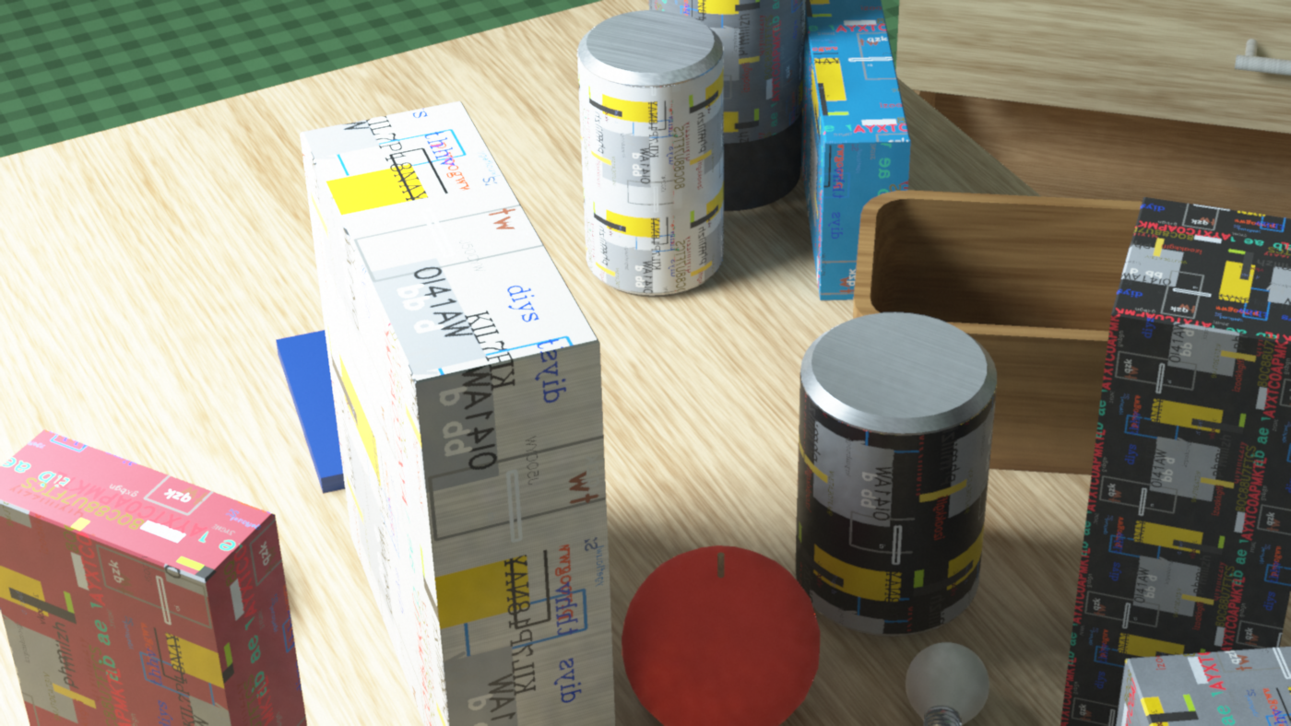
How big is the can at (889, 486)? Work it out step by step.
Physical size ~ 12.6 cm
Opposite edges: (877, 635), (904, 314)
Apparent size = sqrt((904 - 877)**2 + (635 - 314)**2) = 322 px
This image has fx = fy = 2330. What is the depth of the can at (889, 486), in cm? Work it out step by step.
Distance = focal length * physical size / apparent size = 2330 * 12.6 / 322 = 91.2 cm
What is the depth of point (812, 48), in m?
1.115
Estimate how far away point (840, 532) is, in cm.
89.0
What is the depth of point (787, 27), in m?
1.115
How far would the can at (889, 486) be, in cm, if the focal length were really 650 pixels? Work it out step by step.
Distance = focal length * physical size / apparent size = 650 * 12.6 / 322 = 25.4 cm
